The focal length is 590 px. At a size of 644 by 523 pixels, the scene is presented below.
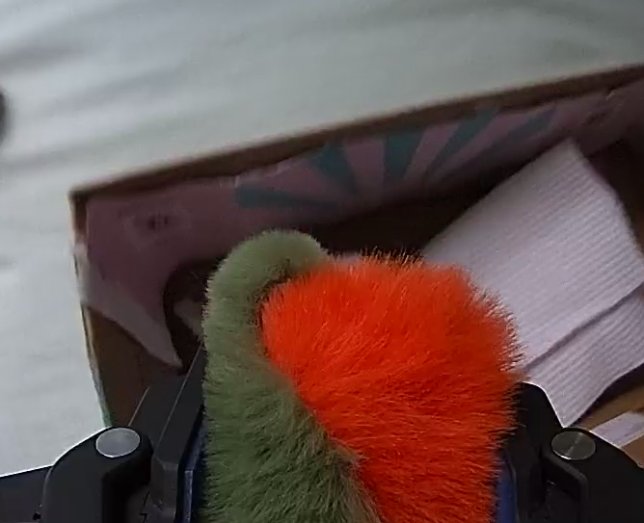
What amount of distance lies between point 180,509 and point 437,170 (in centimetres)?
22.6

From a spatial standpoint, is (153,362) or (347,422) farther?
(153,362)

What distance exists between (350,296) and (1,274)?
28.2 centimetres

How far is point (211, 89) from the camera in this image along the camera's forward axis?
1.107ft

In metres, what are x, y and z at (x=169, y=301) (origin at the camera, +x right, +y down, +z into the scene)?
(-0.074, 0.020, 0.281)

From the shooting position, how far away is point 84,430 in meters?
0.289

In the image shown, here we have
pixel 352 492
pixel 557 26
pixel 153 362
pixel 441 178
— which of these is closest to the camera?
pixel 352 492

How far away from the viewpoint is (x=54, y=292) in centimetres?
30.7

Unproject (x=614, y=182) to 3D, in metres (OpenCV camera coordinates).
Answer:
(0.168, -0.042, 0.310)

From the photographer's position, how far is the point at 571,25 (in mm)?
351

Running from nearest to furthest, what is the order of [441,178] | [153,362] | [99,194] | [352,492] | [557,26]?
[352,492], [99,194], [153,362], [441,178], [557,26]

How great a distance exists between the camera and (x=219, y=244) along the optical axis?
0.910ft

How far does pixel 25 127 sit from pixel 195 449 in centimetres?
31.8

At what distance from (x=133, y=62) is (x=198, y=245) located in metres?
0.147

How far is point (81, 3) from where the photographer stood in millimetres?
352

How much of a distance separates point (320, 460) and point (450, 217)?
0.237 m

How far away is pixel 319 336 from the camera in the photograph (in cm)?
9.3

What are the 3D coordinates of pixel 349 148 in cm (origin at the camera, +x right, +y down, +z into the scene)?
(1.1, -4.5, 23.4)

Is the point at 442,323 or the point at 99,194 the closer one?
the point at 442,323

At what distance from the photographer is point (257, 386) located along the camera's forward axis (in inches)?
3.46

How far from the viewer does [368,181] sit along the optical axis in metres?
0.264

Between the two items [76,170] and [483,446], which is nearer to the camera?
[483,446]
